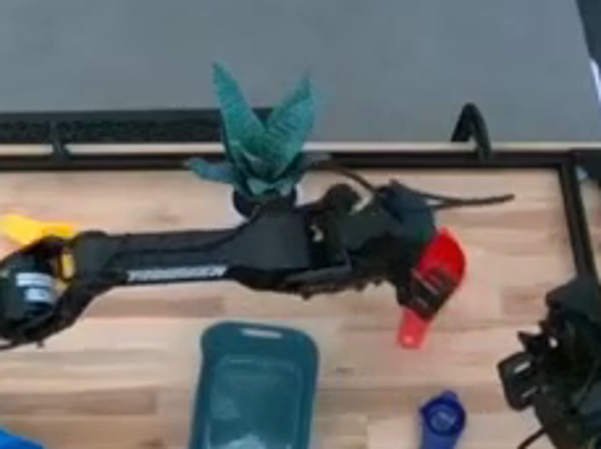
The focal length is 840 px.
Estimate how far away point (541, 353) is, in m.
0.860
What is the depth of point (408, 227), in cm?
79.3
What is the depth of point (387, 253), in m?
0.800
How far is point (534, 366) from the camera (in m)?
0.830
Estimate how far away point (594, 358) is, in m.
0.796
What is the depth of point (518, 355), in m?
0.837
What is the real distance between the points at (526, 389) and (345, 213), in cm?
27.3
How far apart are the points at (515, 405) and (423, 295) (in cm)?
14.9
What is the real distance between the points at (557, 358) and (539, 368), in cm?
3.3
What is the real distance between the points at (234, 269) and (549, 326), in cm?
31.0
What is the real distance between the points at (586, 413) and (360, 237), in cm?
25.3
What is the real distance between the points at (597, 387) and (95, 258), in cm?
45.9
